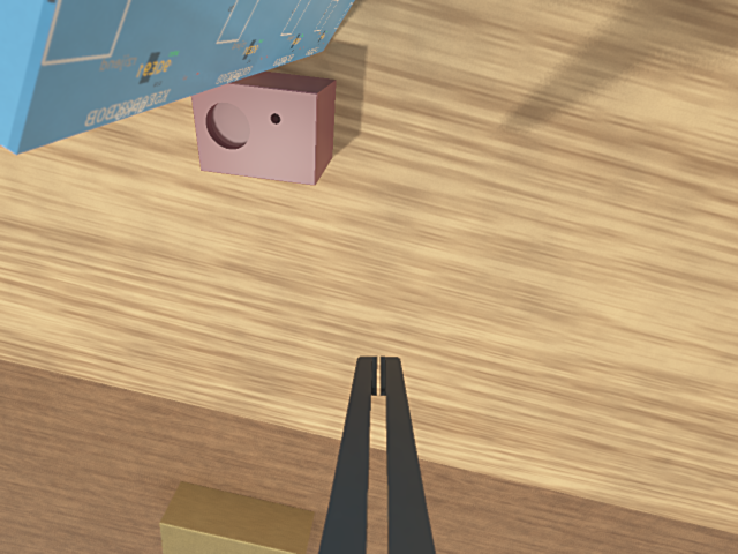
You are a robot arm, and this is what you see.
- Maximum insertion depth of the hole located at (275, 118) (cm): 0.7
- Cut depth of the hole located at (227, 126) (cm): 0.7
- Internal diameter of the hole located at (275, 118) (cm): 0.5
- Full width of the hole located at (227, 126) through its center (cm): 2.3
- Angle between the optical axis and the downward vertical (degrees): 33
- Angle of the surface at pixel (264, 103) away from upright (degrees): 90
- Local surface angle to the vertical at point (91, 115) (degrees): 0
